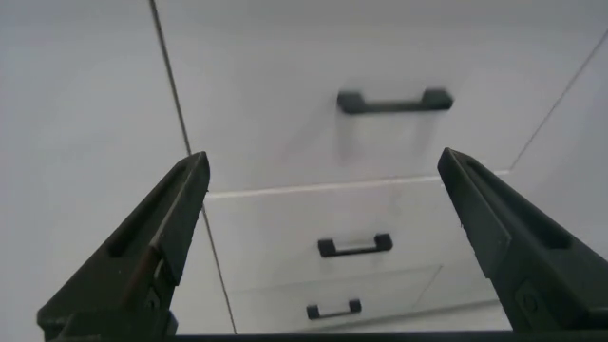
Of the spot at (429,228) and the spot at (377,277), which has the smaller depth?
the spot at (429,228)
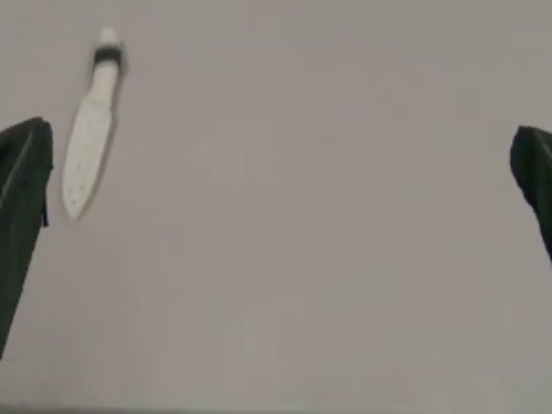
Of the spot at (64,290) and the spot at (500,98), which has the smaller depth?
the spot at (64,290)
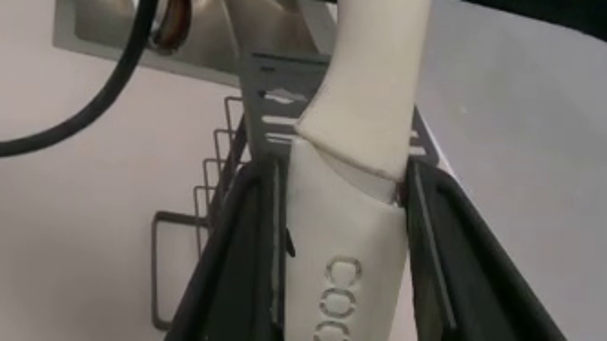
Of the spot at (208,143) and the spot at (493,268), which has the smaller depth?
the spot at (493,268)
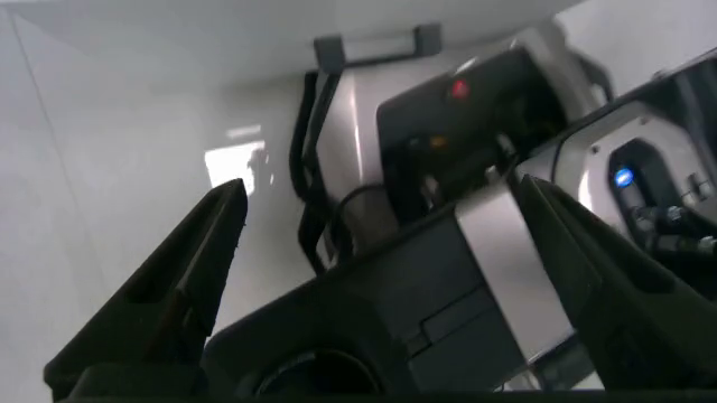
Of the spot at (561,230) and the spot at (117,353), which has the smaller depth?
the spot at (117,353)
